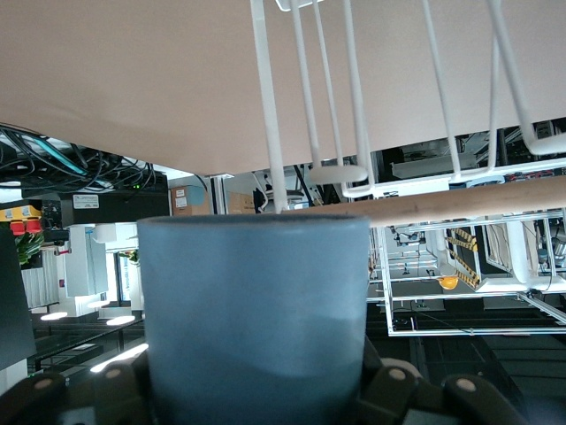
<question>Taking pixel (316,291) as the reference, how far behind it is pixel (195,77) in depth?</question>
<answer>0.279 meters</answer>
<question>Taking pixel (394,34) as the reference, how far behind it is pixel (342,141) in depth?</question>
<answer>0.383 meters</answer>
<question>quick q: pixel (326,241) under 0.036 meters from the cam?</question>
<answer>no</answer>
<question>Tell me the distance between pixel (195,77) and pixel (71,384).</question>
<answer>0.329 meters</answer>
<question>how far away is pixel (71,384) from the camera in this shot</question>
<answer>0.112 meters</answer>
<question>Range to pixel (148,255)?</question>
<answer>0.095 meters</answer>
